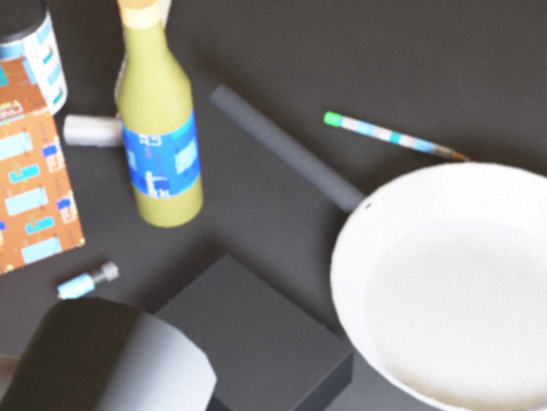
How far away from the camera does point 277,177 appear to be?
0.96 metres

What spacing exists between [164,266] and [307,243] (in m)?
0.12

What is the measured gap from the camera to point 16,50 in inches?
36.78

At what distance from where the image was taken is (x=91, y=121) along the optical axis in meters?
0.97

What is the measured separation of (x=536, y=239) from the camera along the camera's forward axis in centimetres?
90.2

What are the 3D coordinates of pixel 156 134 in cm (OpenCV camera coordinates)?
(-9.2, -5.6, 83.6)

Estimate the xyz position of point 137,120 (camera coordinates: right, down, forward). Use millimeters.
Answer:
(-107, -67, 826)

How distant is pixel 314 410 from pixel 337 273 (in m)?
0.11

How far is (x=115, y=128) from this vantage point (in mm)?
968

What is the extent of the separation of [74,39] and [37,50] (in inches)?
5.55

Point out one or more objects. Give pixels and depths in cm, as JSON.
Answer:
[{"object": "box", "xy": [259, 357], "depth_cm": 78.4}, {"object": "battery", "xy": [88, 280], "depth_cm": 87.5}, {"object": "bottle", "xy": [156, 115], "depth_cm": 82.0}, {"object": "can", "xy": [17, 34], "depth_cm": 92.7}]

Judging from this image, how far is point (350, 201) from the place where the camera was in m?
0.88

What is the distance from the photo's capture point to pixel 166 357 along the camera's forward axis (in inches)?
13.29

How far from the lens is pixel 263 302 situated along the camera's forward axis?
815 millimetres

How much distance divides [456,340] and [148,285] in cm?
25.5
